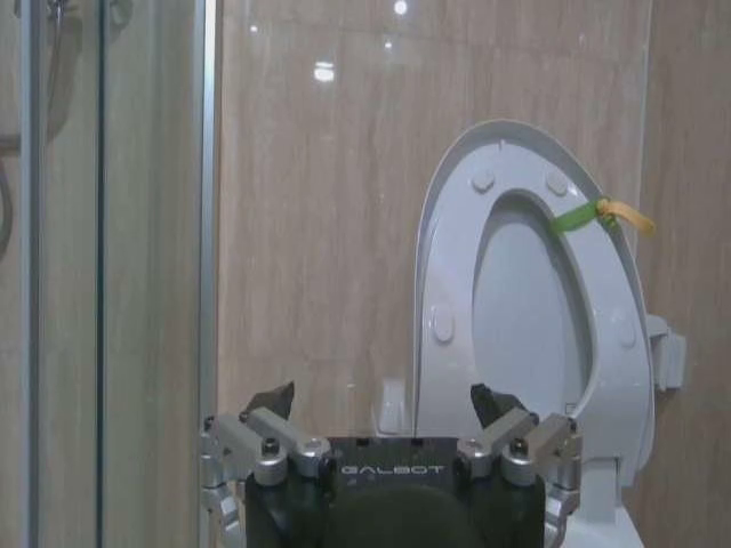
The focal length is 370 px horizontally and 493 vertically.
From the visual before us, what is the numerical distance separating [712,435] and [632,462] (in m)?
0.355

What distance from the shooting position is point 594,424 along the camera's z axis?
1.864 ft

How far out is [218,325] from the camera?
836 millimetres

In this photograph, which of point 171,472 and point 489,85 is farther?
point 489,85

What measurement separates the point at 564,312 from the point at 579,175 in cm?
18.6

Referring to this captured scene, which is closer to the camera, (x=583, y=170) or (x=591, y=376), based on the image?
(x=591, y=376)

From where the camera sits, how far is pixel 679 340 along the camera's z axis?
2.743 feet

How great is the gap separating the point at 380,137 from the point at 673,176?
70.7 centimetres

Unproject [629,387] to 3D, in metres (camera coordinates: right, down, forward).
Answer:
(0.411, 0.130, 0.575)

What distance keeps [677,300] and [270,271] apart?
95.3 cm

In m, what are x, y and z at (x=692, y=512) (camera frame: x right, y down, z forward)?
(0.715, 0.389, 0.807)

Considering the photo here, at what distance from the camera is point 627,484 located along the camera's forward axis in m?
0.591

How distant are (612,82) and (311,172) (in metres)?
0.799

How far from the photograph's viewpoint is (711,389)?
2.555ft

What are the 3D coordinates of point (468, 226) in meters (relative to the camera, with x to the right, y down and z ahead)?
(0.166, -0.063, 0.612)

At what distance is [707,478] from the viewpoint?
0.780 metres

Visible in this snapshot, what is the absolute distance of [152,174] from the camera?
620mm

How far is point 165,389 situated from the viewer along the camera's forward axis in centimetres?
71.7

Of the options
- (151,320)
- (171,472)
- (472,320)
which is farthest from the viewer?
(171,472)

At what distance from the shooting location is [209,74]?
31.24 inches

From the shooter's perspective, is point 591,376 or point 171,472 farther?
point 171,472

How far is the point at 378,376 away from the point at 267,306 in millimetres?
286

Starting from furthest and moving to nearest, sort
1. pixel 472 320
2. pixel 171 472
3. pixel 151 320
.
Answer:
1. pixel 171 472
2. pixel 151 320
3. pixel 472 320
